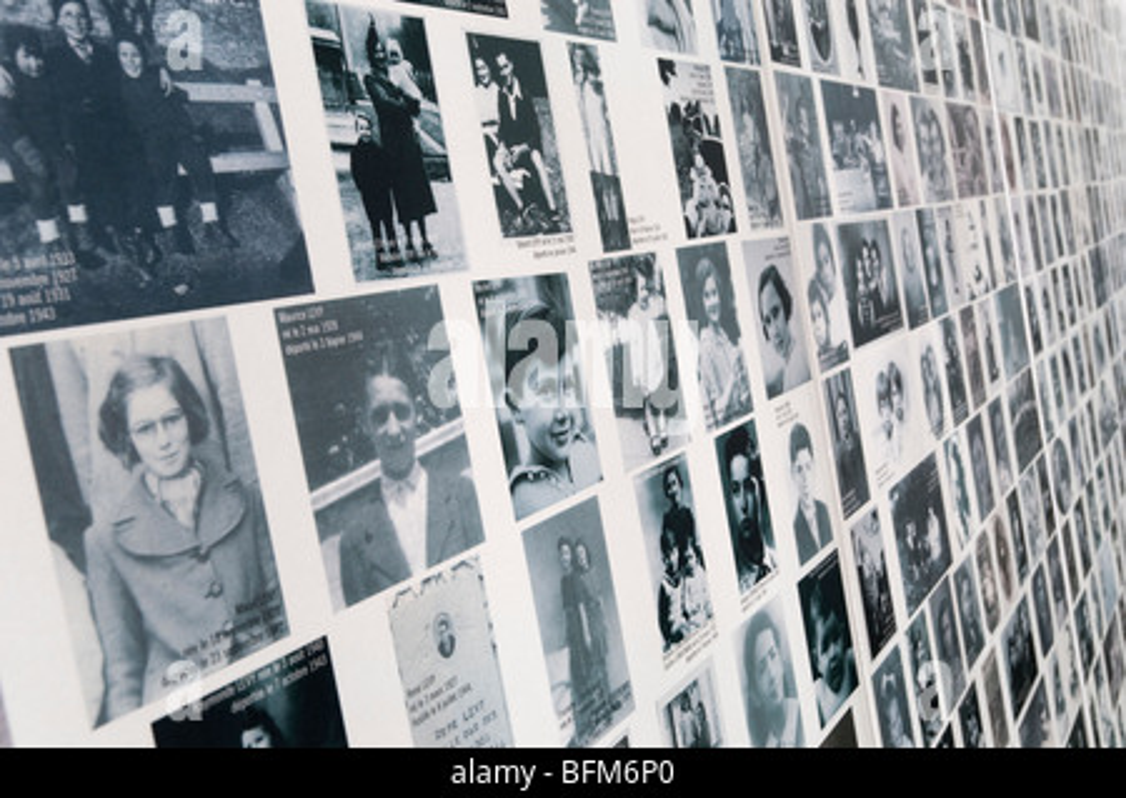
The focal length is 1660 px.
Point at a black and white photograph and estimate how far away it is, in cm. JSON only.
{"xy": [151, 509], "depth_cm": 67.4}
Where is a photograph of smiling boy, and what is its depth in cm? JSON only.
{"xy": [539, 388], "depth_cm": 88.3}
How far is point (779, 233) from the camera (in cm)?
120.0
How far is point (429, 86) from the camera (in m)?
0.826
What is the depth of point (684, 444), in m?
1.020
